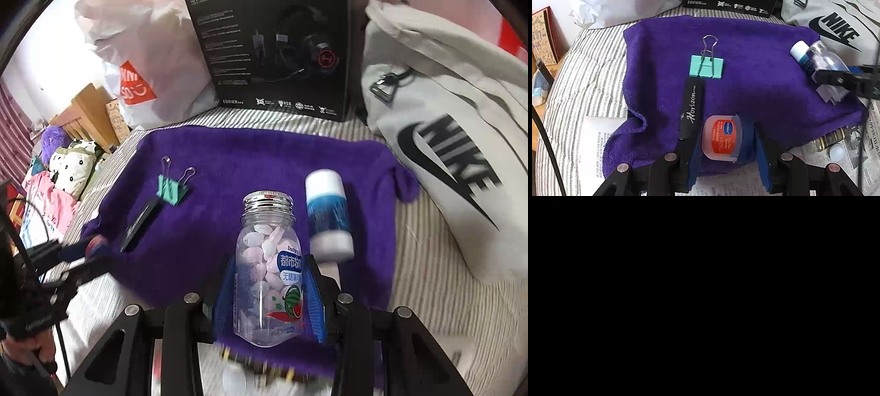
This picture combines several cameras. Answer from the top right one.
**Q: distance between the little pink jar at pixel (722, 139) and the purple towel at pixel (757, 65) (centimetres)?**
16.8 cm

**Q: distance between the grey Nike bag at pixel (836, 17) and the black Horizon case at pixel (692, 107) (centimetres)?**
35.4 cm

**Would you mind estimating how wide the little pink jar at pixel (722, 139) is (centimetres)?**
2.7 cm

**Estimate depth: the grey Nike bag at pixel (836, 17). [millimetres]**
286 mm

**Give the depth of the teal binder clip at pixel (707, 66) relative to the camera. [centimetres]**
20.8 cm

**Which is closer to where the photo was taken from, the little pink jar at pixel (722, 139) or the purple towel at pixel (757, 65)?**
the little pink jar

